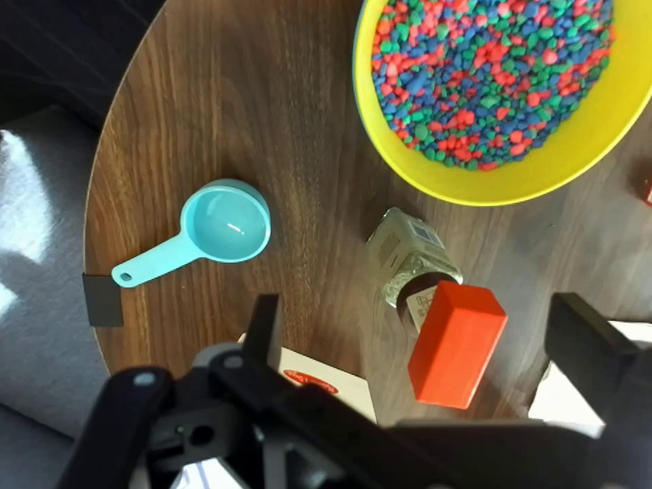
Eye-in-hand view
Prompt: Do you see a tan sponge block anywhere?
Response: nope

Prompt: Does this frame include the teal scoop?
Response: yep

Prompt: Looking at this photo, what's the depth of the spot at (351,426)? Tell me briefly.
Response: Maybe 87mm.

